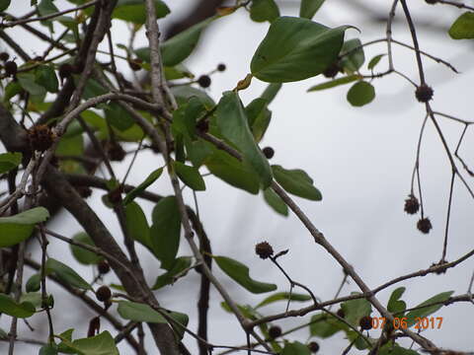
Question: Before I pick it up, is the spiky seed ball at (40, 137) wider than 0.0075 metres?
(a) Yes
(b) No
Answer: a

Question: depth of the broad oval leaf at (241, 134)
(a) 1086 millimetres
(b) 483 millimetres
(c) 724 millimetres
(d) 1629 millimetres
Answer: c

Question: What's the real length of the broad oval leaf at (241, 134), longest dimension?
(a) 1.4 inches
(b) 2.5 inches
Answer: b

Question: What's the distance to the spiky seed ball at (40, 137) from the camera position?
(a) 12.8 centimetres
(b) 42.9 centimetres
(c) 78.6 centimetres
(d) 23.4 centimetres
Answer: c

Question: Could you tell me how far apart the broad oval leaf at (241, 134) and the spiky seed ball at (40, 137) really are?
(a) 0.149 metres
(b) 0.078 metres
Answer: a

